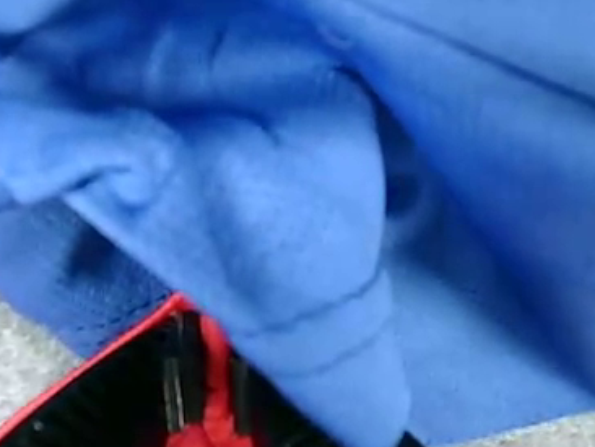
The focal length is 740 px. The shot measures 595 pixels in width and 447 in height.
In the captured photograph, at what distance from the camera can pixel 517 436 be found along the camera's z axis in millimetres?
137

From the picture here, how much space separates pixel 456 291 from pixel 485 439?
0.122ft

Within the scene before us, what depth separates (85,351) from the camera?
11.6 cm

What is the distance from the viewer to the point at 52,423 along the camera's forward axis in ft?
0.315

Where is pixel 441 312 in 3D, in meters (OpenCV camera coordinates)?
(0.022, 0.014, 0.117)

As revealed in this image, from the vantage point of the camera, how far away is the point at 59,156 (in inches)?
2.53

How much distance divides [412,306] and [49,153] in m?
0.068

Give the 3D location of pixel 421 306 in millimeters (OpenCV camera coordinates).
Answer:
(19, 13, 117)

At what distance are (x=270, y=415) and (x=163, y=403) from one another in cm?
1.7

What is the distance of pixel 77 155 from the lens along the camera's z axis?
6.4 cm

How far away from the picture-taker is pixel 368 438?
0.091 meters

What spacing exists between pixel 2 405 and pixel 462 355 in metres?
0.076

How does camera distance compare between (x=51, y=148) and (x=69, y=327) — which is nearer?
(x=51, y=148)

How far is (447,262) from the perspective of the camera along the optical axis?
0.112 metres

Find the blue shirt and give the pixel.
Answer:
[280, 158]

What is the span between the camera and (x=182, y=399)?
0.113 metres
